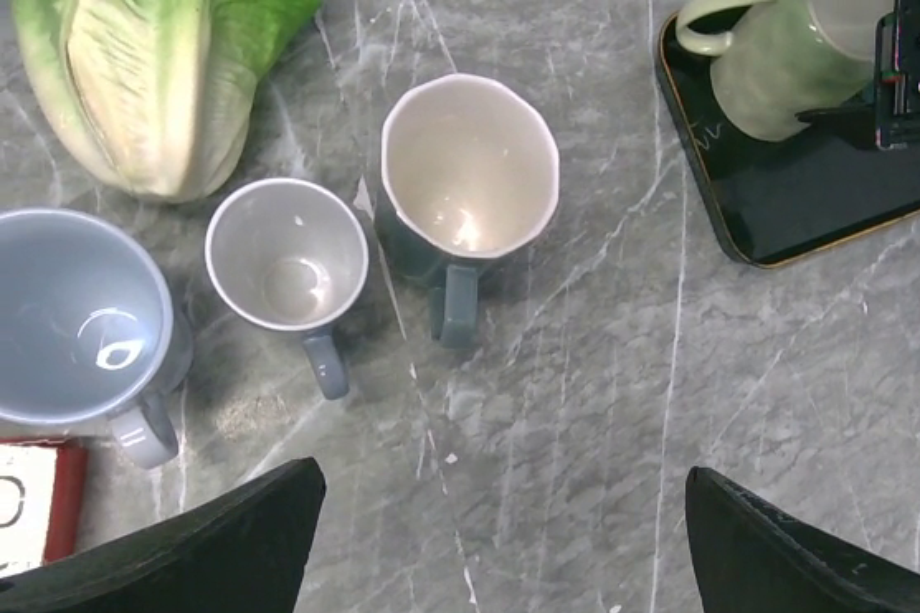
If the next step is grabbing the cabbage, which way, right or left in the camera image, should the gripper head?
Left.
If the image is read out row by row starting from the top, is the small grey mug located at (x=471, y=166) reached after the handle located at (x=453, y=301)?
No.
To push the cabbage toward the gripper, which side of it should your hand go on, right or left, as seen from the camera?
Left.
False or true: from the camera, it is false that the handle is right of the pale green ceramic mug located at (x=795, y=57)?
True.
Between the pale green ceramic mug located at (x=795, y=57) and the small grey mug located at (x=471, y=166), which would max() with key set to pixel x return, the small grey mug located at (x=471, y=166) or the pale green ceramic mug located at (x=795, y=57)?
The pale green ceramic mug.
